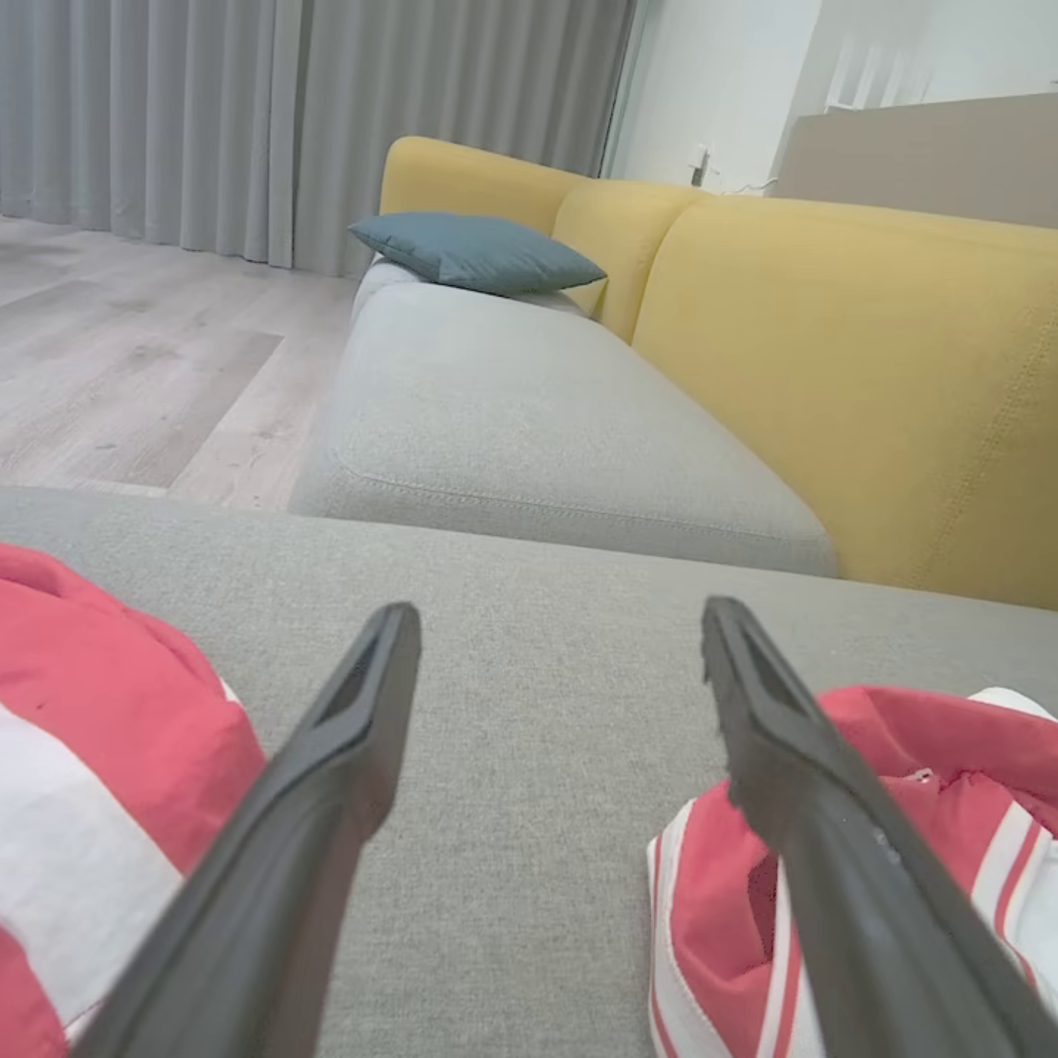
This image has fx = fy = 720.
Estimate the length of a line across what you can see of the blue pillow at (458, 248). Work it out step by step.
Physical size ≈ 64.1 cm
Endpoints: (350, 227), (602, 277)
Apparent size = √((602 - 350)² + (277 - 227)²) = 257 px
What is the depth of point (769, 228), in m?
1.130
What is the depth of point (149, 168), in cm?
311.4
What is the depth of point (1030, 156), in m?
1.019
